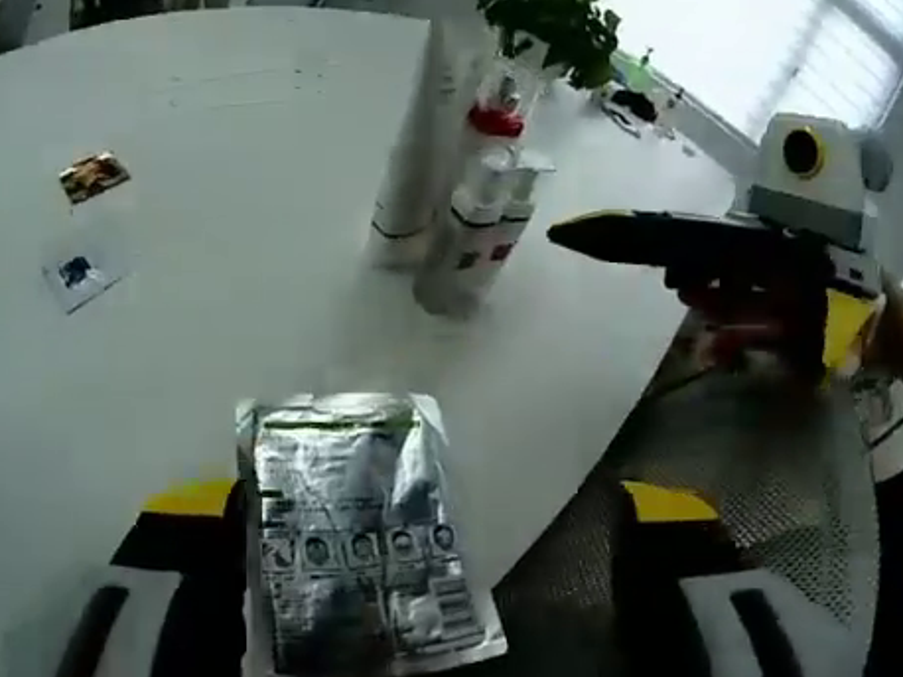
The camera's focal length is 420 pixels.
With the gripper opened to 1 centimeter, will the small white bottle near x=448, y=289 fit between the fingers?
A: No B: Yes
A
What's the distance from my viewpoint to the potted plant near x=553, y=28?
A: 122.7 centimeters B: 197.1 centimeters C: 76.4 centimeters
C
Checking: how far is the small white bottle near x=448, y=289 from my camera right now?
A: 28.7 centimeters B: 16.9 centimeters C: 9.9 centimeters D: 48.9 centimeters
A
